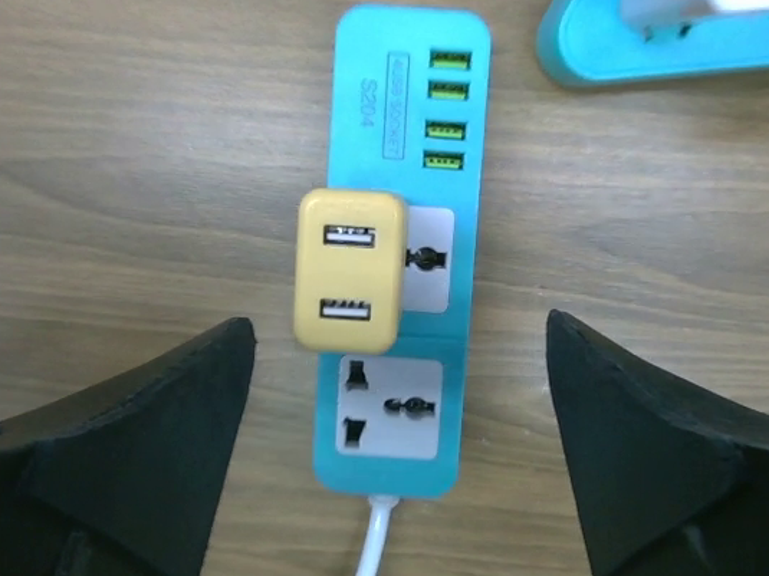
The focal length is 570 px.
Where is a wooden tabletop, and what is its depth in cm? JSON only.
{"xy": [128, 122], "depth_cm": 20.8}
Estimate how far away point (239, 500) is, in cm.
22.1
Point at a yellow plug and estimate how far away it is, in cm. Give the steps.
Position in the image: (347, 270)
Edges: (346, 351), (353, 190)
Apparent span = √((353 - 346)² + (351 - 190)²) = 161 px
Physical span ≈ 3.9 cm
Depth = focal length × physical span / apparent span = 570 × 3.9 / 161 = 13.8 cm
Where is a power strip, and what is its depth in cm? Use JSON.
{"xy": [387, 108], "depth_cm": 17.9}
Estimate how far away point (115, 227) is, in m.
0.211
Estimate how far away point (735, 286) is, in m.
0.215
